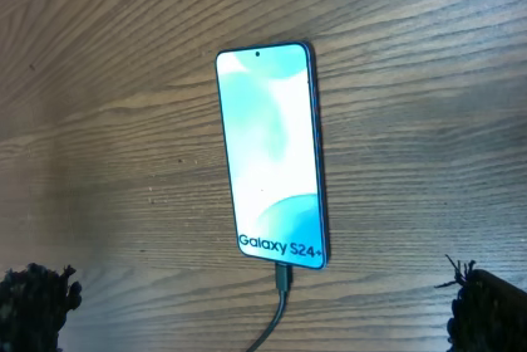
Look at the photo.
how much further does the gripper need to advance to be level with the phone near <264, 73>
19.8 cm
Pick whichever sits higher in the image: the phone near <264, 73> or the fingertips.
the phone near <264, 73>
